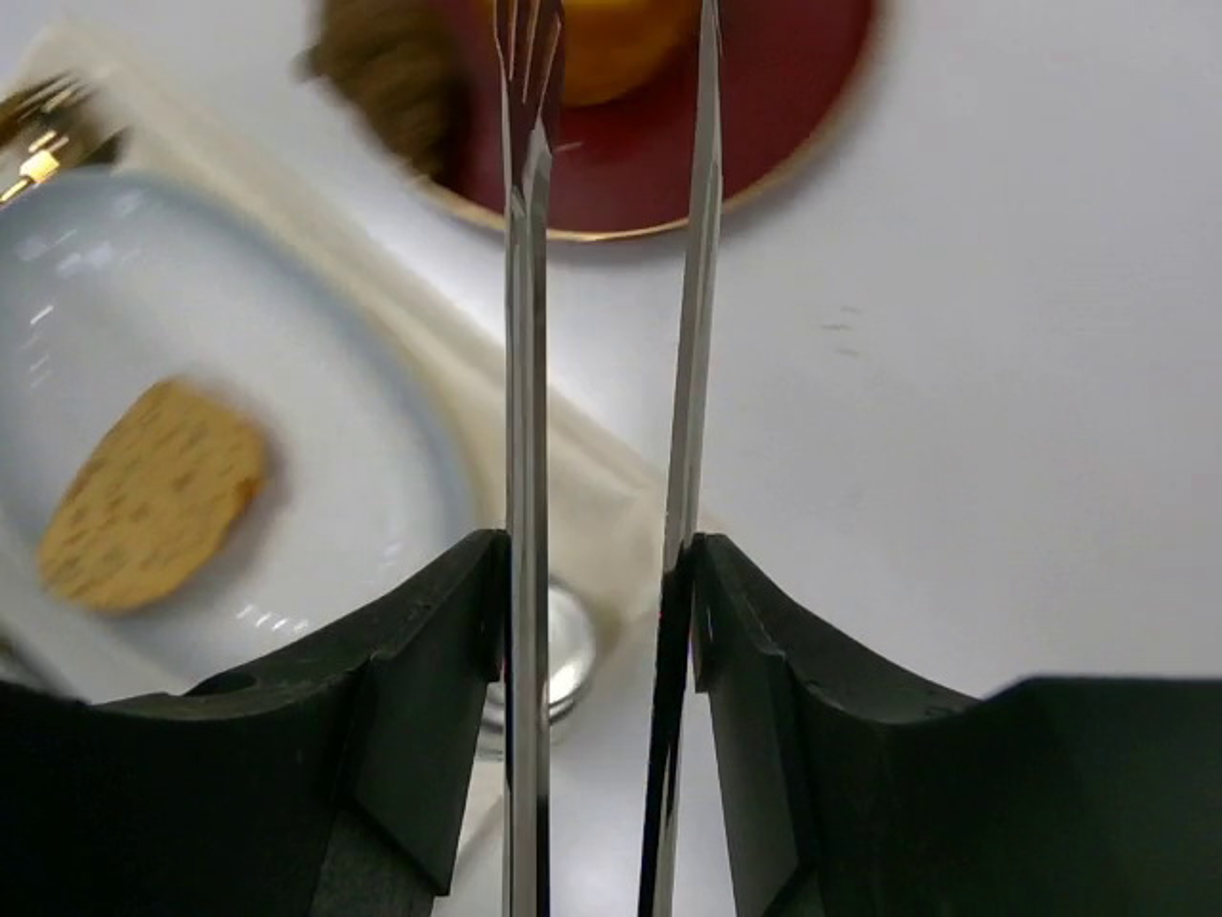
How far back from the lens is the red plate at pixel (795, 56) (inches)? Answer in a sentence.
The red plate at pixel (795, 56) is at a depth of 15.5 inches.
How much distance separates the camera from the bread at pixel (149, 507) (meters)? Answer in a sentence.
The bread at pixel (149, 507) appears at a camera distance of 0.350 meters.
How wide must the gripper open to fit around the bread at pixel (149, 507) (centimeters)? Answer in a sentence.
Measured across, the bread at pixel (149, 507) comes to 7.6 centimeters.
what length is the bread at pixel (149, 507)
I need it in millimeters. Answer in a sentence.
Physically, the bread at pixel (149, 507) is about 108 millimeters in length.
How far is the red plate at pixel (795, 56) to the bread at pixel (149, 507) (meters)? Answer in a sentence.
The 3D distance between the red plate at pixel (795, 56) and the bread at pixel (149, 507) comes to 0.395 meters.
